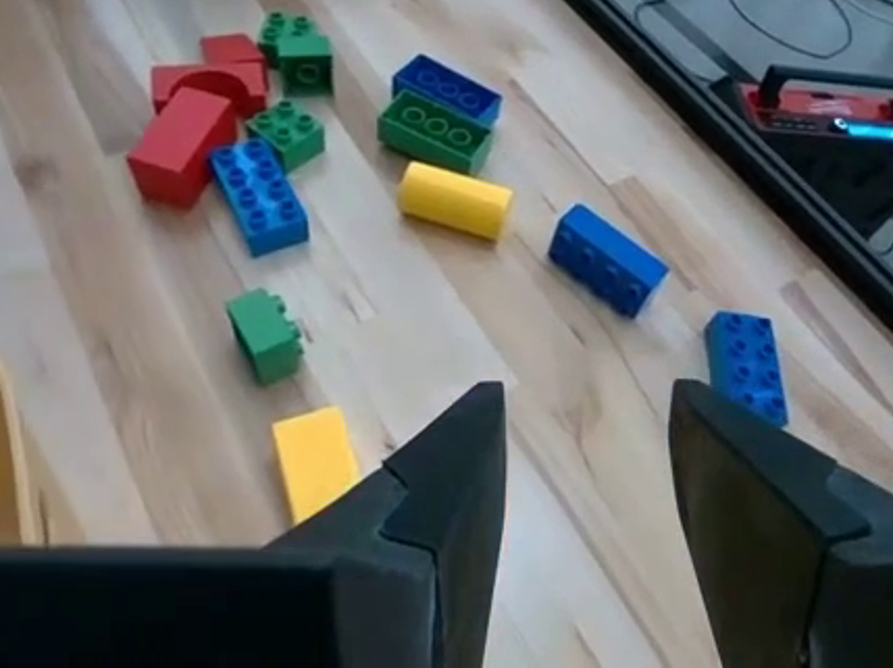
Q1. In the wrist camera image, which vertical direction is the blue block seen at (596, 252) from the small green block seen at (286, 125)? Reply with down or up.
A1. Down.

Q2. Which way does the small green block seen at (286, 125) need to move, left or right, to be horizontally centred in the photo?
A2. Right.

Q3. Where the yellow cylinder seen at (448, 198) is the reference, is the blue block seen at (596, 252) right or left of it in the photo?
A3. Right.

